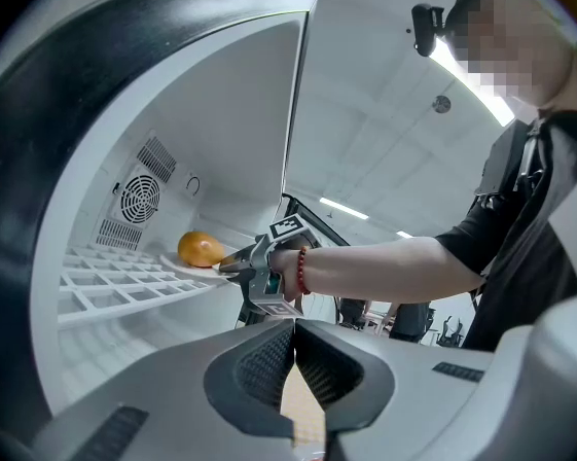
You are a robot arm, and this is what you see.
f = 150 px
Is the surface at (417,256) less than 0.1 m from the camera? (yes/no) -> No
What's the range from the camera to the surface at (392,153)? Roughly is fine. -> 2.6 m
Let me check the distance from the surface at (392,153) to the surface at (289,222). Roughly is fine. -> 3.4 m
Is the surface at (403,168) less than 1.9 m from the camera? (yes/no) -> No
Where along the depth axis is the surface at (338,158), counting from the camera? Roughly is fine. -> 3.2 m
